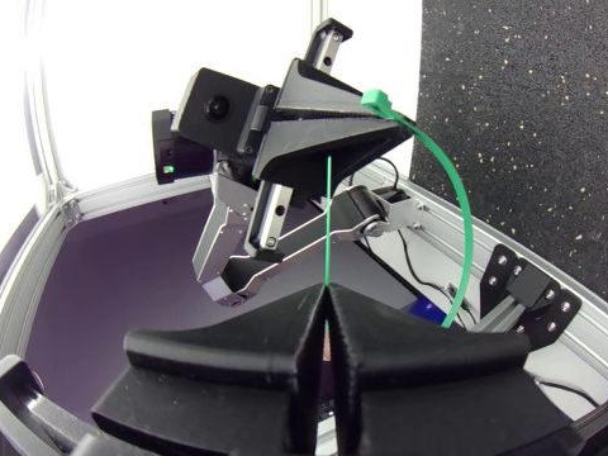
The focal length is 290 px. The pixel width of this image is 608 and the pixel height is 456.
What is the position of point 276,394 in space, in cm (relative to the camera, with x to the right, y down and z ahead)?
(-0.5, 2.7, 4.1)

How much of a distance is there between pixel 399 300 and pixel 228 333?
1734 mm

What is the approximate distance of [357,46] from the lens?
0.546 metres

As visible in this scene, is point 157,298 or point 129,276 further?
point 129,276

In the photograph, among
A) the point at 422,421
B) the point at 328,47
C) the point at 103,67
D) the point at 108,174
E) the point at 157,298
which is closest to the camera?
the point at 422,421

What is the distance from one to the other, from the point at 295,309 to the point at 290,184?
0.094m

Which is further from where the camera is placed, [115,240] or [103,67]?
[115,240]

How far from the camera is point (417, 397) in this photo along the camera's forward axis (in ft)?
0.124

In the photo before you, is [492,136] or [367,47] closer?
[492,136]

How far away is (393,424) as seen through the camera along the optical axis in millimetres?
34

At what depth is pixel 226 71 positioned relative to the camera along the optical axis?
624 millimetres

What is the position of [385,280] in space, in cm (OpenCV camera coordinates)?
(52.4, 34.5, 179.5)

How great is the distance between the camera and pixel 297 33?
25.17 inches

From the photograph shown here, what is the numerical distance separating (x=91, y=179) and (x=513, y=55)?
894 mm

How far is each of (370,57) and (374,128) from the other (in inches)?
21.50

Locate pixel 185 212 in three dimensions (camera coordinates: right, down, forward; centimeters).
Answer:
(-109.8, -13.6, 250.7)

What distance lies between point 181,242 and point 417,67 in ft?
6.787

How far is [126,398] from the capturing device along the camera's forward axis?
0.113 ft

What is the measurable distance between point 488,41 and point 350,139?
35.4 cm

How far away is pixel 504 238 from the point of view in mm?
340

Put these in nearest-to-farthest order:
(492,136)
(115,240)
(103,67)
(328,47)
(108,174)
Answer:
(328,47) < (492,136) < (103,67) < (108,174) < (115,240)

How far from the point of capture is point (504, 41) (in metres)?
0.246

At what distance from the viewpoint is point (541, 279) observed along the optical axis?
0.265 meters
